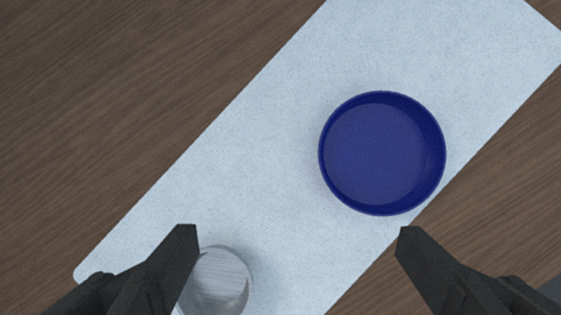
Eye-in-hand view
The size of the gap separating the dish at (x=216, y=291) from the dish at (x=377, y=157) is 11 cm.
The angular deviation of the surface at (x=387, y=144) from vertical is 90 deg.
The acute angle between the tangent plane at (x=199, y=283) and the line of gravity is 89 deg.
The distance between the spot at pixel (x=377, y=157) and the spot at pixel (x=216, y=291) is 22 cm.
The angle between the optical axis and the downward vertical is 3 deg.
